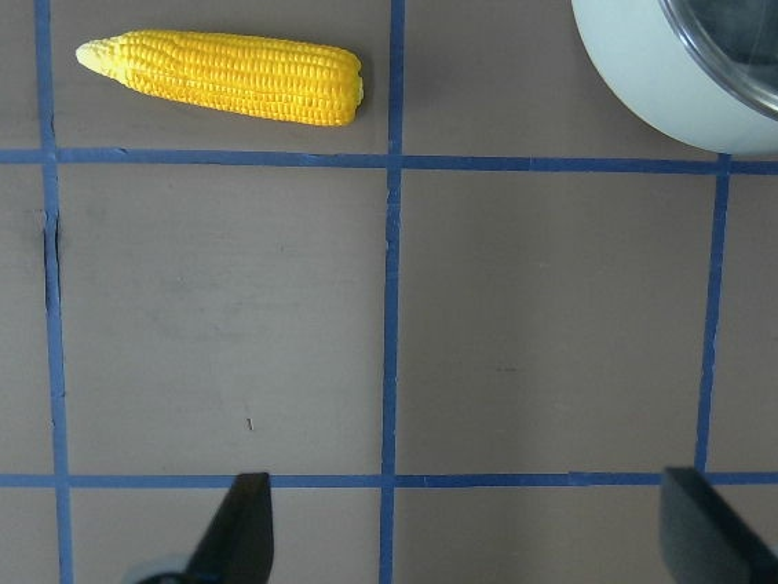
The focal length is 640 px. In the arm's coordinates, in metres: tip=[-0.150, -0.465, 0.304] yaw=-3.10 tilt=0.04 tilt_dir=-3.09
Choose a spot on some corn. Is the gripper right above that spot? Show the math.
Corn: pixel (223, 77)
Where the gripper would land: (413, 290)
Error right in the image ≈ -0.118 m
Error up in the image ≈ 0.144 m
Image right, in the arm's axes = (cos(yaw), sin(yaw)) = (cos(-3.10), sin(-3.10)) = (-0.999, -0.042)
Image up, in the arm's axes = (-sin(yaw), cos(yaw)) = (0.042, -0.999)
Move = error right * image right + error up * image up = -0.118 * (-0.999, -0.042) + 0.144 * (0.042, -0.999) = (0.124, -0.139) m
New position = tip + move = (-0.150, -0.465) + (0.124, -0.139) = (-0.026, -0.604) m
Distance to move = sqrt(0.124^2 + (-0.139)^2) = 0.186 m
Lined up (within 0.02 m)? 0.186 >= 0.02, so no
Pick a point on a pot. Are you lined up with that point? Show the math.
Pot: pixel (656, 75)
Where the gripper would land: (413, 290)
Error right in the image ≈ 0.136 m
Error up in the image ≈ 0.136 m
Image right, in the arm's axes = (cos(yaw), sin(yaw)) = (cos(-3.10), sin(-3.10)) = (-0.999, -0.042)
Image up, in the arm's axes = (-sin(yaw), cos(yaw)) = (0.042, -0.999)
Move = error right * image right + error up * image up = 0.136 * (-0.999, -0.042) + 0.136 * (0.042, -0.999) = (-0.130, -0.142) m
New position = tip + move = (-0.150, -0.465) + (-0.130, -0.142) = (-0.280, -0.607) m
Distance to move = sqrt((-0.130)^2 + (-0.142)^2) = 0.193 m
Lined up (within 0.02 m)? 0.193 >= 0.02, so no
